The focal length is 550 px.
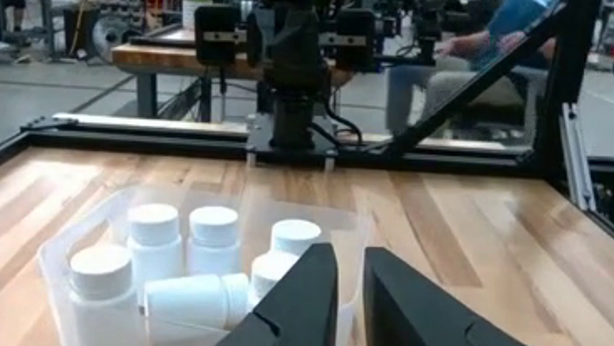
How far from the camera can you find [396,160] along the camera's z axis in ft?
2.549

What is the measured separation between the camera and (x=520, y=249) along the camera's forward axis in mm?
563

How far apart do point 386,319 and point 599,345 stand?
1.333ft

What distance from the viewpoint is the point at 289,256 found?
390mm

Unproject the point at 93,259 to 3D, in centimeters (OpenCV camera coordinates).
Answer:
(-13.6, 5.5, 34.4)

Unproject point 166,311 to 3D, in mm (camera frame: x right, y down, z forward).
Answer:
(-93, 92, 360)

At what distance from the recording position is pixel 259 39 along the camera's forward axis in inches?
22.29

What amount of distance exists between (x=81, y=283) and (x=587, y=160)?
647 mm

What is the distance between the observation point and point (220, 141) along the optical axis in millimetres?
792

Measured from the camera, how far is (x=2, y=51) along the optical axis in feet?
15.695

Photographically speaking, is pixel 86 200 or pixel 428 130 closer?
pixel 86 200

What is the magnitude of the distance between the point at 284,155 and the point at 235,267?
0.330 m

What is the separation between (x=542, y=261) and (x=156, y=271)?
37.3 cm

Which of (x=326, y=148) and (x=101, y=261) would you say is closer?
(x=101, y=261)

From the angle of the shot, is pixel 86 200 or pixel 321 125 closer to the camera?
pixel 86 200

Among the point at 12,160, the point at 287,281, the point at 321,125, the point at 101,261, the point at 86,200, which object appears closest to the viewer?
the point at 287,281

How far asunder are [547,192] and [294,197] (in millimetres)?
352

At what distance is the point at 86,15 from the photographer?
456.3 cm

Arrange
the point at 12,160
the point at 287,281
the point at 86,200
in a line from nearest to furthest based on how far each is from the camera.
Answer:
the point at 287,281 → the point at 86,200 → the point at 12,160

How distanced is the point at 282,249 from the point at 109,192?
1.062ft

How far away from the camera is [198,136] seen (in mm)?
814

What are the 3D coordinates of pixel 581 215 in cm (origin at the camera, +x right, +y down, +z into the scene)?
(33.8, 5.3, 66.6)

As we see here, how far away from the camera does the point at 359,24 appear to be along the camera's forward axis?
23.15 inches
